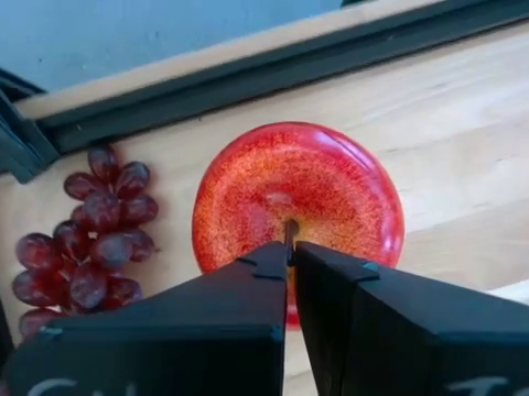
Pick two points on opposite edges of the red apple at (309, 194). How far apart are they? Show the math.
True size ≈ 7.2 cm
Edge pixels: (196, 198), (396, 192)
Apparent size = √((396 − 196)² + (198 − 192)²) = 200 px
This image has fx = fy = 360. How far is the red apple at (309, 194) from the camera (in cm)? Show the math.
Depth = focal length × true size / apparent size = 360 × 7.2 / 200 = 13.0 cm
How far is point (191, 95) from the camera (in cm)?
18.7
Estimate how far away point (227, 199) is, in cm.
12.5
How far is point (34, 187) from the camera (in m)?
0.20
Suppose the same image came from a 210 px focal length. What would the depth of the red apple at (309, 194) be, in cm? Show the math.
Depth = focal length × true size / apparent size = 210 × 7.2 / 200 = 7.6 cm
